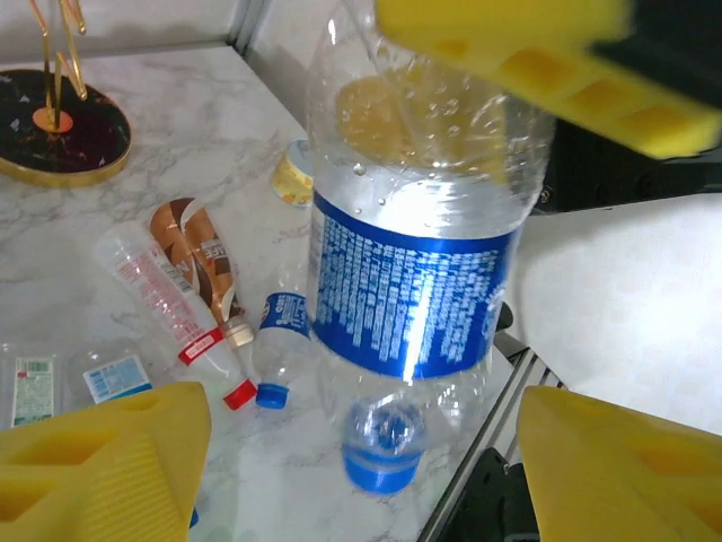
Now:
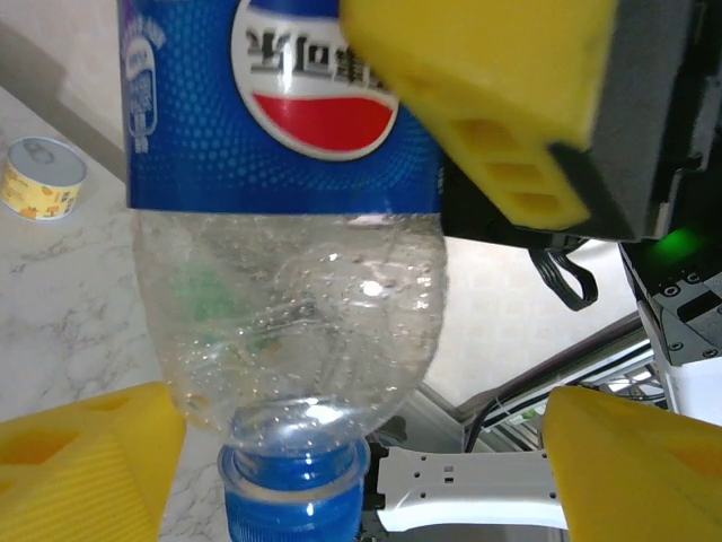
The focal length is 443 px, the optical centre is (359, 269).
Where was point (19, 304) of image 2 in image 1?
[275, 268]
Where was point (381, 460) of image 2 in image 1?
hidden
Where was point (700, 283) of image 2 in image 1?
out of view
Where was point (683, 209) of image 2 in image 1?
out of view
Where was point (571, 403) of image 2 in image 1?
on the gripper
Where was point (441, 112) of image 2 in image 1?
moved
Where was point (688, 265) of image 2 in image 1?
out of view
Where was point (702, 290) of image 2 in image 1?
out of view
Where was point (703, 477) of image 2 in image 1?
on the gripper
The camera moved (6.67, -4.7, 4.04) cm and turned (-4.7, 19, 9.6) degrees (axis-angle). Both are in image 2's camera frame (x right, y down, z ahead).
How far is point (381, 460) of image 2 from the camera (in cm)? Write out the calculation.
Same point in image 1: hidden, so can't triangulate
Depth by eye ≈ 42.0 cm
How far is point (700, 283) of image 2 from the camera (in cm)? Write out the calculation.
Same point in image 1: out of view, so can't triangulate
Depth by eye ≈ 18.0 cm
